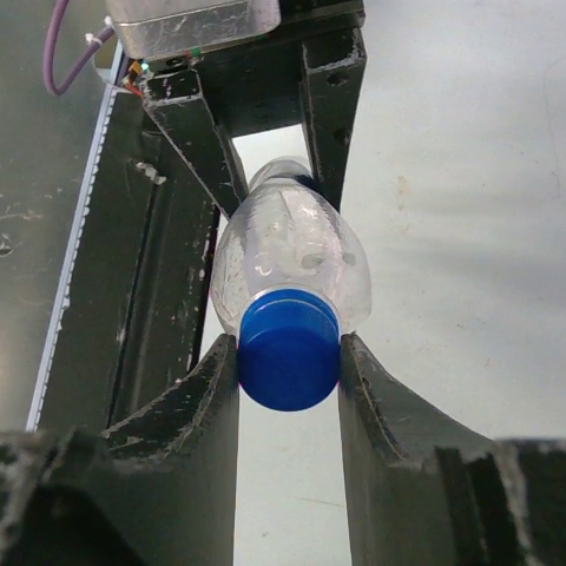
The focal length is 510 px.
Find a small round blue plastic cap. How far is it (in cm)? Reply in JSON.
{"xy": [290, 335], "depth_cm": 13.4}
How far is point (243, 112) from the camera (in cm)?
22.4
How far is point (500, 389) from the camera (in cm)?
41.8
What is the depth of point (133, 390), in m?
0.423
